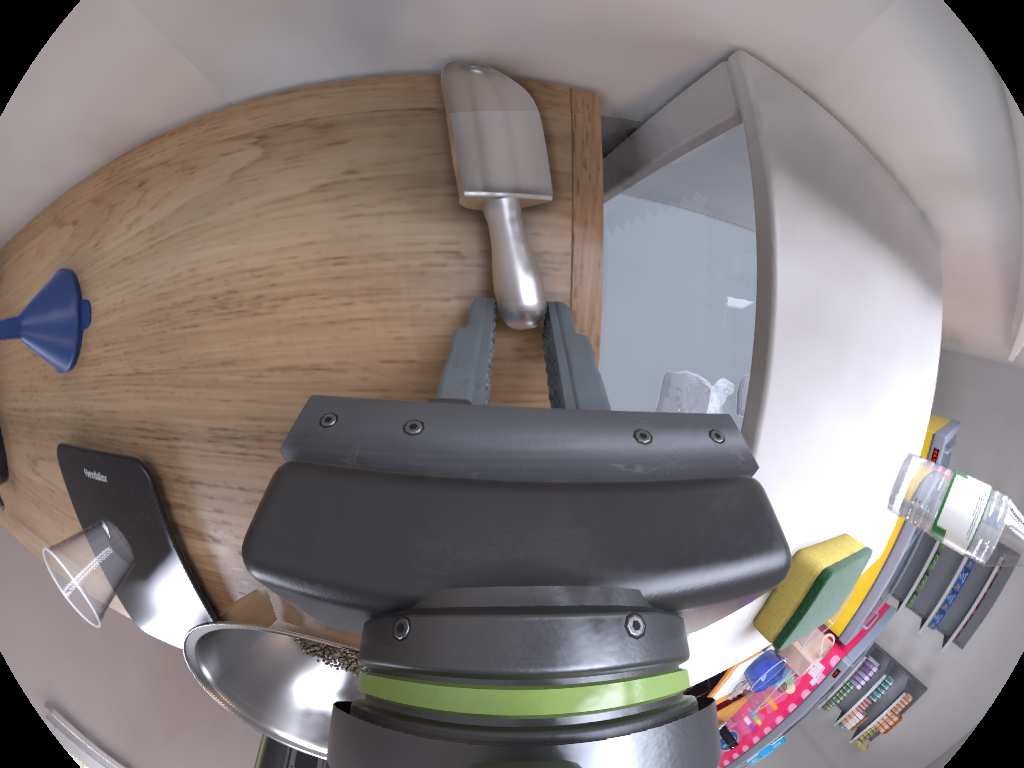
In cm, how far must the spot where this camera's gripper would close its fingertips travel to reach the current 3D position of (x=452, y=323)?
3.3

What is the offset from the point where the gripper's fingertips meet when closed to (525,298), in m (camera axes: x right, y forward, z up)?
(0.002, -0.020, 0.005)

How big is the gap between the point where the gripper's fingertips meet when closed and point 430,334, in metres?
0.044

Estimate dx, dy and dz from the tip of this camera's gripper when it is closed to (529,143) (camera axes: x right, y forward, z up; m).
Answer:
(0.005, -0.016, 0.089)

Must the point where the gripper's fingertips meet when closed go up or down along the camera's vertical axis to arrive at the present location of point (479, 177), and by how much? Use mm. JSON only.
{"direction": "up", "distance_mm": 68}

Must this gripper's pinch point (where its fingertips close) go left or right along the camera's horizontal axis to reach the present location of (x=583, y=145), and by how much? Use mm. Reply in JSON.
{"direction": "right", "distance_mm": 35}

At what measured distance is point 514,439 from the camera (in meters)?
0.071

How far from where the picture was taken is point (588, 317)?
17.6cm

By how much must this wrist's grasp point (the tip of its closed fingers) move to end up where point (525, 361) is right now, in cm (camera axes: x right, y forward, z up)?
(0.3, 1.4, -2.0)

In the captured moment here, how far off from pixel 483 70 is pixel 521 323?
145mm

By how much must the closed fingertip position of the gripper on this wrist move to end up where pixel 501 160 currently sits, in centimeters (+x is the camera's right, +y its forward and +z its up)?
(-0.9, -1.2, 8.0)

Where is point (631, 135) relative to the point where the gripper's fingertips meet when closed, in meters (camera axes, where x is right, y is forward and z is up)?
(0.081, 0.032, 0.145)

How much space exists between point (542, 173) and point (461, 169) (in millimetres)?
40

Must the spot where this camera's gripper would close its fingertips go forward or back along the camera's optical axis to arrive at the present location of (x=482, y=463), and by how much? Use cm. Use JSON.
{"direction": "back", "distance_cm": 9.5}

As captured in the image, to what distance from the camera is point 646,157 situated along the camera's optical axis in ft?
0.591

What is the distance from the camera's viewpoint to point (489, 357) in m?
0.123

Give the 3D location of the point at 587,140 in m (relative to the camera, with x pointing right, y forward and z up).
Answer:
(0.041, 0.156, 0.134)

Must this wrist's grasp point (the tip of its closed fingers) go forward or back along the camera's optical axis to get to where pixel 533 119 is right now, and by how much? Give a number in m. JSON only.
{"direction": "back", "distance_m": 0.021}

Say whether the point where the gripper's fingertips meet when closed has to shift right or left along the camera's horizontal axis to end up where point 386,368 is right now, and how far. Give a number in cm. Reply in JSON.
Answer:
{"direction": "left", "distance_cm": 6.5}

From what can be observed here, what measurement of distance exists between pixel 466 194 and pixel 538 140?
5.7 cm
